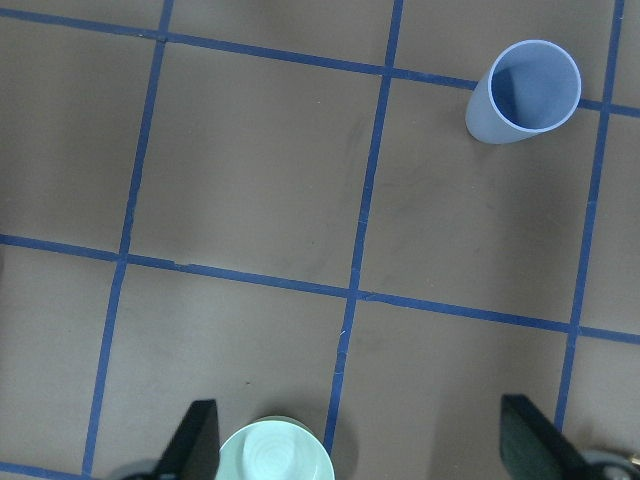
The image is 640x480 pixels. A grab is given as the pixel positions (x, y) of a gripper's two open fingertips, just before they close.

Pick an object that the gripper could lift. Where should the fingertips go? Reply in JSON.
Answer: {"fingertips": [[491, 55], [551, 137]]}

